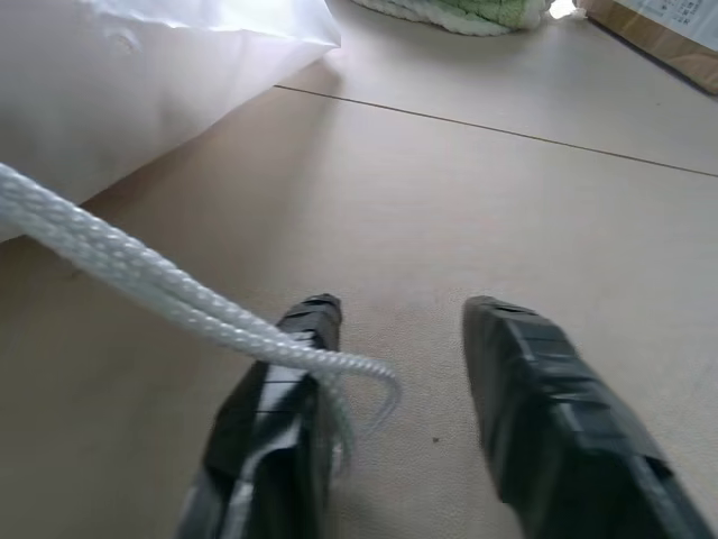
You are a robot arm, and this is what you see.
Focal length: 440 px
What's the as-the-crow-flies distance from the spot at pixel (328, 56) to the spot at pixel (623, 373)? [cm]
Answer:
19.9 centimeters
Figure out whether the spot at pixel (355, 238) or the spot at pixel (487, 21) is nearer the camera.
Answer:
the spot at pixel (355, 238)
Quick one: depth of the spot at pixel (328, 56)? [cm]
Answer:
23.0 centimeters
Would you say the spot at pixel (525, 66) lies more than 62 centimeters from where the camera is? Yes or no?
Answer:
no
